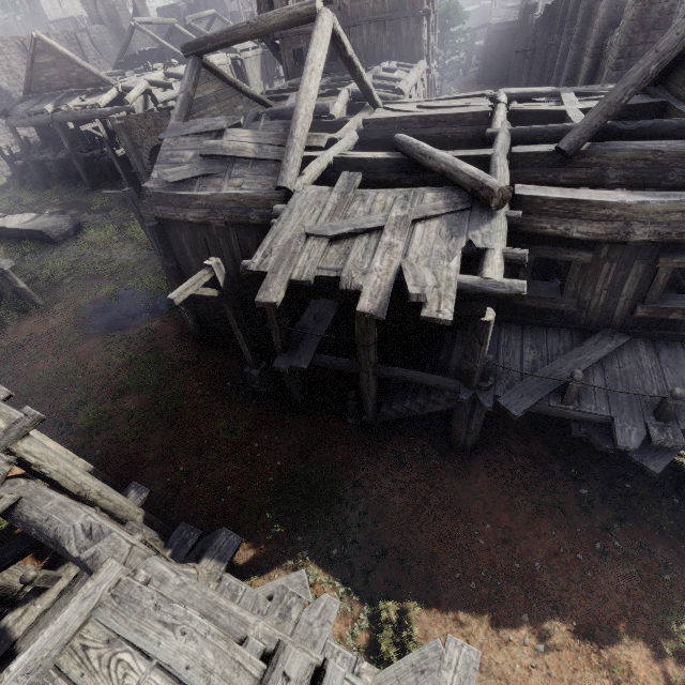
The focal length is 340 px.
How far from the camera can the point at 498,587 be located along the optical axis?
6895 millimetres

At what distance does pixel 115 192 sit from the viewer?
12500 mm

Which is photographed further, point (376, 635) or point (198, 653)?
point (376, 635)

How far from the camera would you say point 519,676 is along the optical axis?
5969 mm

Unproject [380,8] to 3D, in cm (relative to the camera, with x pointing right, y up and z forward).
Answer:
(225, 1978, 2025)

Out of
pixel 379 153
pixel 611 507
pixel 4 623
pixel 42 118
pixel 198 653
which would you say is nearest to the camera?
pixel 198 653

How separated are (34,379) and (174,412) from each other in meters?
6.02

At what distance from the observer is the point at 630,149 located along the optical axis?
7559 mm

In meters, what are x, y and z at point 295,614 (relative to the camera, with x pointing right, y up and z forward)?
(-0.76, -4.42, 5.56)

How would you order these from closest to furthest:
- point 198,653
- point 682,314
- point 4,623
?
1. point 198,653
2. point 4,623
3. point 682,314

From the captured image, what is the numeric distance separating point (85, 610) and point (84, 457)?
321 inches

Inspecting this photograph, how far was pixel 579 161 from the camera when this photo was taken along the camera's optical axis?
7.96 metres

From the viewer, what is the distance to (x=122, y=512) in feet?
22.1

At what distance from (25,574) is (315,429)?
20.8 ft

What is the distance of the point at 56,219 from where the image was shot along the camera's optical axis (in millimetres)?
21141

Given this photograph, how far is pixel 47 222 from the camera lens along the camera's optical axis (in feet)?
69.3

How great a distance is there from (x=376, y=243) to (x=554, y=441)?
7039 millimetres

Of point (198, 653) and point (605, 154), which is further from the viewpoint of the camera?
point (605, 154)

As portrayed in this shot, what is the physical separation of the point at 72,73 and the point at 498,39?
41.8m

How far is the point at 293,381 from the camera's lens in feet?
31.3

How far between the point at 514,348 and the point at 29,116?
34.2 meters

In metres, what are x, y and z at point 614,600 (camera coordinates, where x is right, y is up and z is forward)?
(5.13, -4.87, 6.45)

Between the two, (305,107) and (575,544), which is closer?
(575,544)
